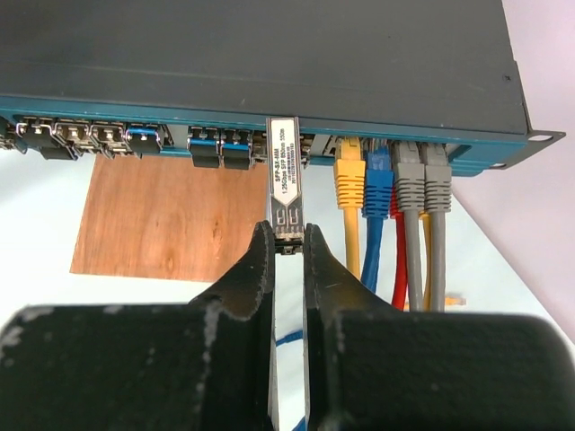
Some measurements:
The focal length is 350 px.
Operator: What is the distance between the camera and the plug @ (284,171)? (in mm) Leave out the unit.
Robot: 141
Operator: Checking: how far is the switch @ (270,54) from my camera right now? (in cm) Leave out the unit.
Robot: 15.8
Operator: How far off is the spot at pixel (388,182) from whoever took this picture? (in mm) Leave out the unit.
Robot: 158
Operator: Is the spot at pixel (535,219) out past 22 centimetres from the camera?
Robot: Yes
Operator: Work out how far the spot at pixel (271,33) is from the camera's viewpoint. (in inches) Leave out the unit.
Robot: 6.4
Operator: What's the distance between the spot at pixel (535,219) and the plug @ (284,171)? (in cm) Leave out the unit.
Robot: 37.2
